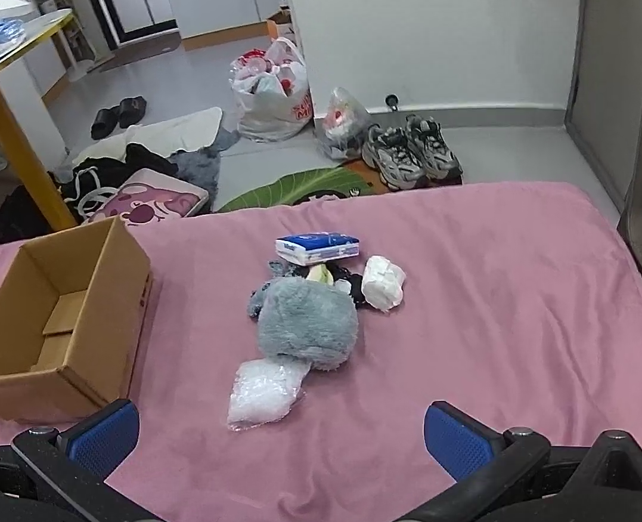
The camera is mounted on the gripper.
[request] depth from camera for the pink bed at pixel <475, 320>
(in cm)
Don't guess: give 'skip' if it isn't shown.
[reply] 38.1 cm
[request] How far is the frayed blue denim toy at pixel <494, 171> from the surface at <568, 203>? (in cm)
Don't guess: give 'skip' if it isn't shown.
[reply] skip
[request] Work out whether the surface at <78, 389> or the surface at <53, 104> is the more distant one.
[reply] the surface at <53, 104>
